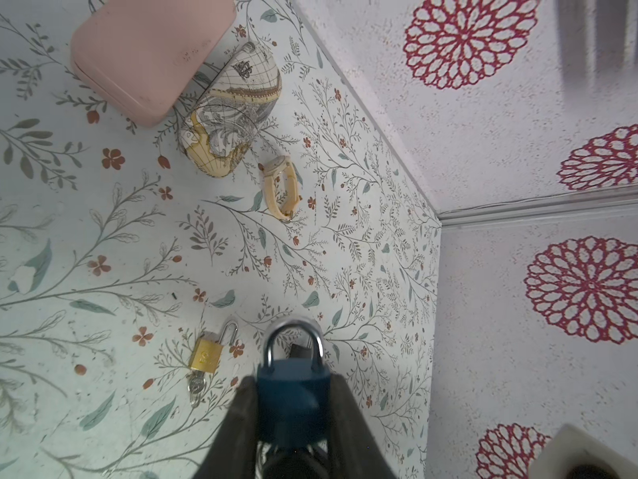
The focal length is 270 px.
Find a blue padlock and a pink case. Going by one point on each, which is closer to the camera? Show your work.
Blue padlock: pixel (294, 380), depth ~ 8.4 cm
Pink case: pixel (140, 48), depth ~ 20.8 cm
Comparison: 8.4 < 20.8
Closer to the camera: blue padlock
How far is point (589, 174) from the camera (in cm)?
55.2
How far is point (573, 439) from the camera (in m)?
0.100
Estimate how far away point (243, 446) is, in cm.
6.3
